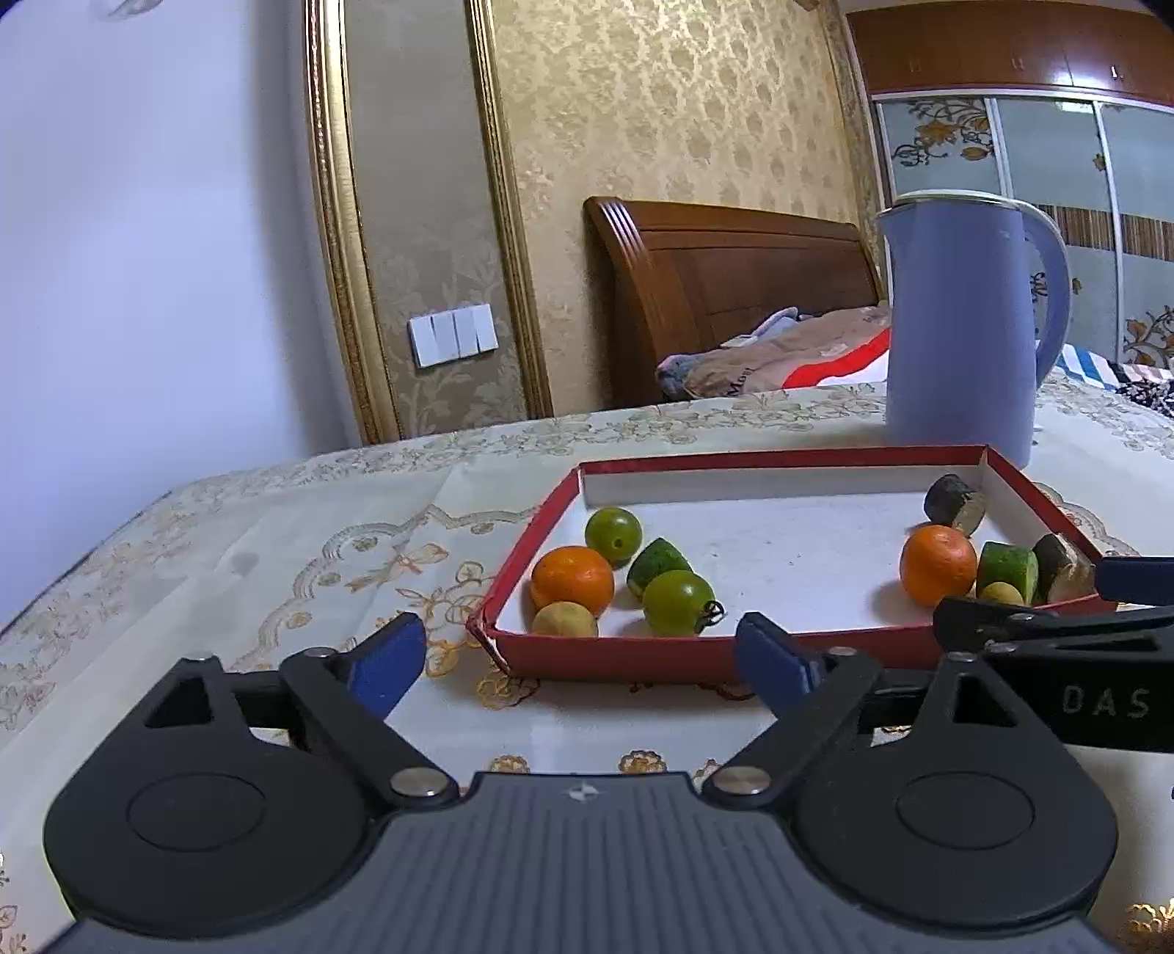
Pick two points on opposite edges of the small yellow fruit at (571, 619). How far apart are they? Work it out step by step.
Real size ~ 2.9 cm
Edges: (534, 616), (596, 622)
Size in the image = sqrt((596 - 534)**2 + (622 - 616)**2) = 62 px
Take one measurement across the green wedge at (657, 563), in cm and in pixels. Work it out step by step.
Real size ~ 3.3 cm
Edges: (625, 581), (680, 551)
Size in the image = sqrt((680 - 625)**2 + (581 - 551)**2) = 63 px
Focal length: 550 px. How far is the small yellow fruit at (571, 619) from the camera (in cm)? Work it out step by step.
Distance from the camera = focal length * real size / size in the image = 550 * 2.9 / 62 = 25.7 cm
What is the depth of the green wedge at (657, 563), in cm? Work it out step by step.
Distance from the camera = focal length * real size / size in the image = 550 * 3.3 / 63 = 28.8 cm
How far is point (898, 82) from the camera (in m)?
2.277
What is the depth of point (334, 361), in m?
0.864
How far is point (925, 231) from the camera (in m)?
0.338
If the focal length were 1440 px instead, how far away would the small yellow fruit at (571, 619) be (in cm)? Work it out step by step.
Distance from the camera = focal length * real size / size in the image = 1440 * 2.9 / 62 = 67.4 cm
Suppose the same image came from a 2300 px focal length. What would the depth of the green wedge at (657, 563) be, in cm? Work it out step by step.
Distance from the camera = focal length * real size / size in the image = 2300 * 3.3 / 63 = 120.5 cm
